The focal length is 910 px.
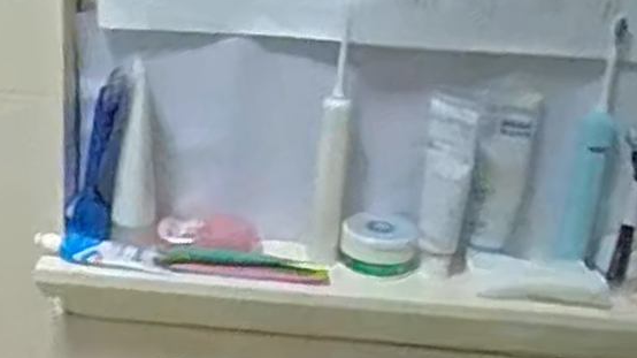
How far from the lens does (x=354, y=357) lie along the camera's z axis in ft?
2.870

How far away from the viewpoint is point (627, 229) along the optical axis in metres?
0.822

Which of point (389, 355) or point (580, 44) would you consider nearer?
point (580, 44)

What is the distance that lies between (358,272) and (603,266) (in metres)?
0.222

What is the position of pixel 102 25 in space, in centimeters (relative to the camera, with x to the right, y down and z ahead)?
(-18.4, -13.0, 77.3)

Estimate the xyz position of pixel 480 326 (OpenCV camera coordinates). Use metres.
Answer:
(0.147, 0.134, 0.841)

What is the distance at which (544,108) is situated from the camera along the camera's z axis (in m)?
0.800

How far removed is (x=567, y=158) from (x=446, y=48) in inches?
6.06

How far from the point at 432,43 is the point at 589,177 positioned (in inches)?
7.53

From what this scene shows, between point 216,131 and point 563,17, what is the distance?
313 mm

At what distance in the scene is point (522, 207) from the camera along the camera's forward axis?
2.711 ft

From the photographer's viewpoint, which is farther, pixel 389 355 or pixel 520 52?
pixel 389 355

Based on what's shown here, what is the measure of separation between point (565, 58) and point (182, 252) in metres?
0.364

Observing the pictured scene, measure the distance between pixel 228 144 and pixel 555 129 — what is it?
0.288 meters

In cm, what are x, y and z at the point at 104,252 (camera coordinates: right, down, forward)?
(-18.6, 6.4, 78.2)

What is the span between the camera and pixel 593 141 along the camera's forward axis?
814mm

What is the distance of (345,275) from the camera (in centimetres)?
79.6

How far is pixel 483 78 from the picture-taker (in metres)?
0.777

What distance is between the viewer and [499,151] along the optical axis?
2.672 feet

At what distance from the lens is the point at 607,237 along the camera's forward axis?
0.823 meters
